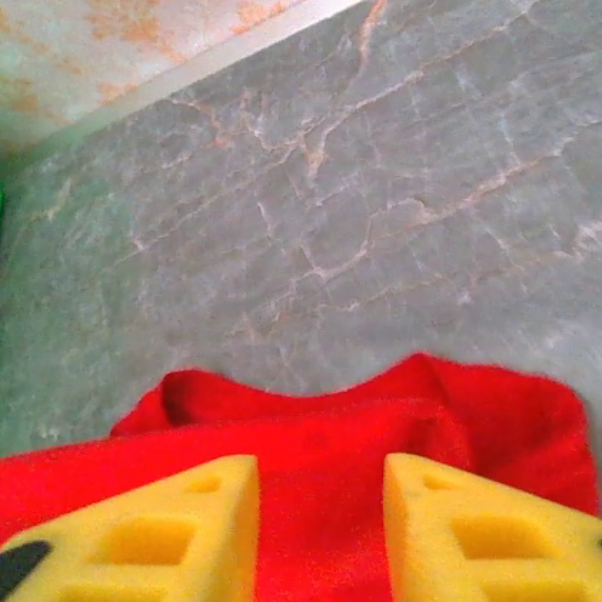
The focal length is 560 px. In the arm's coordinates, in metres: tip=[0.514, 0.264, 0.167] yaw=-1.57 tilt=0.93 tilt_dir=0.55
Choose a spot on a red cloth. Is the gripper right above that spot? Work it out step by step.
Red cloth: pixel (506, 425)
Where the gripper would land: (534, 459)
Gap right in the picture ≈ -0.009 m
Gap up in the picture ≈ 0.011 m
Picture right, in the arm's axes = (cos(yaw), sin(yaw)) = (cos(-1.57), sin(-1.57)) = (0.001, -1.000)
Picture up, in the arm's axes = (-sin(yaw), cos(yaw)) = (1.000, 0.001)
Move = gap right * picture right + gap up * picture up = -0.009 * (0.001, -1.000) + 0.011 * (1.000, 0.001) = (0.011, 0.009) m
Target = tip + move = (0.514, 0.264) + (0.011, 0.009) = (0.525, 0.273) m
Distance to move = sqrt(0.011^2 + 0.009^2) = 0.014 m
Lined up (within 0.02 m)? 0.014 < 0.02, so yes
